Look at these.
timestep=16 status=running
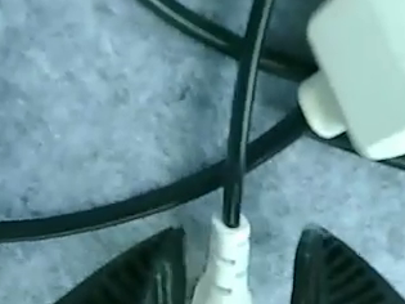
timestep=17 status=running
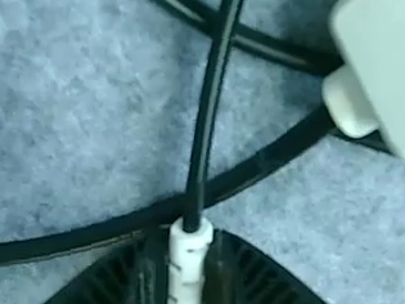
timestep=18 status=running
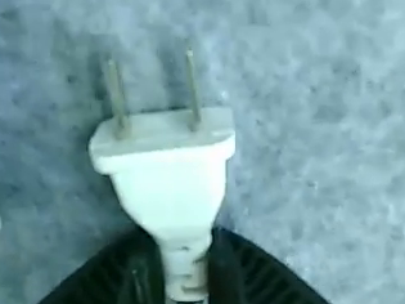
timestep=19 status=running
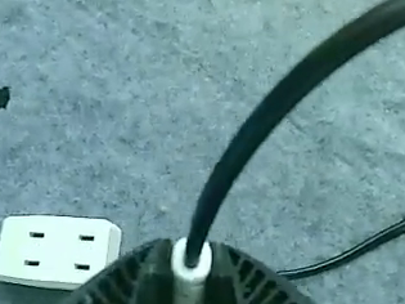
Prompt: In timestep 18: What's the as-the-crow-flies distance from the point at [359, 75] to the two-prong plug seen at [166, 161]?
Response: 1.5 in

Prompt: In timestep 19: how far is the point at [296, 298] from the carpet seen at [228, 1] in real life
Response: 8.4 in

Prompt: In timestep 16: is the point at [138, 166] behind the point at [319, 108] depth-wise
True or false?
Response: true

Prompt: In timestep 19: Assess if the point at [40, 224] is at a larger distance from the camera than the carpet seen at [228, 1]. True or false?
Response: false

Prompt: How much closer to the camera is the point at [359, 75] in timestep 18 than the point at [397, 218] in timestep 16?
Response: 1.1 in

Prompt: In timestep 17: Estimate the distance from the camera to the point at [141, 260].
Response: 4.4 in

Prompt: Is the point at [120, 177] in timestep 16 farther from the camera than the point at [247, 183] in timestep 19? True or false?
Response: false

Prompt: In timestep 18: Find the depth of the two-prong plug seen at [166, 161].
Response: 4.1 in

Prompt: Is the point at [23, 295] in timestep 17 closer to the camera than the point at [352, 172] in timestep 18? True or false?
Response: false

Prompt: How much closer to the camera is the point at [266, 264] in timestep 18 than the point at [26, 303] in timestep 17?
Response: 1.2 in

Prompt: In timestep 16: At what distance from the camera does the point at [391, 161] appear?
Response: 4.6 in

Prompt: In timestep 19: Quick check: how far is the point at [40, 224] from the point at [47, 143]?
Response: 1.9 in

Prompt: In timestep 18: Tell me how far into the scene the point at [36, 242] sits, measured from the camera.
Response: 4.8 in

